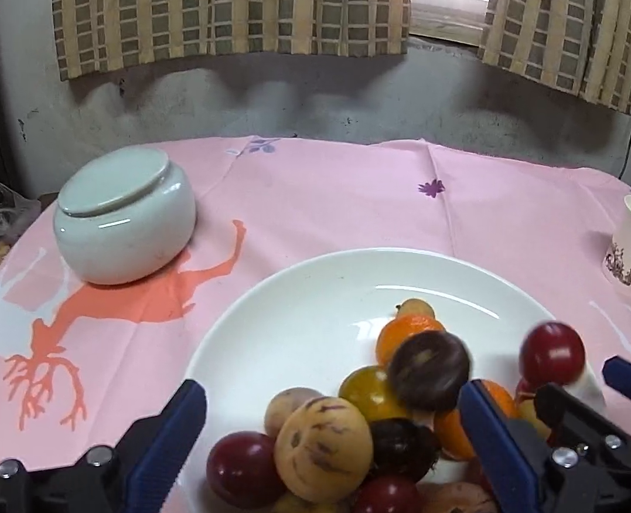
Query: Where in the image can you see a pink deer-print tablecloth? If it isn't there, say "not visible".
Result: (361, 194)
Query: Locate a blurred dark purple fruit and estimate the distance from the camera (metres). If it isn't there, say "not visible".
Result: (428, 373), 0.15 meters
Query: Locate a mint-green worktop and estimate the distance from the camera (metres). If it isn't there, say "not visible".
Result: not visible
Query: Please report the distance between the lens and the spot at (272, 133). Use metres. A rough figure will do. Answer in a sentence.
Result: The depth is 0.93 meters.
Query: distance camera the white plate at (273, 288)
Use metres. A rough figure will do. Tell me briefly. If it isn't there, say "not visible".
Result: Maybe 0.24 meters.
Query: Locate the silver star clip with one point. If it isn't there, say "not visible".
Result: not visible
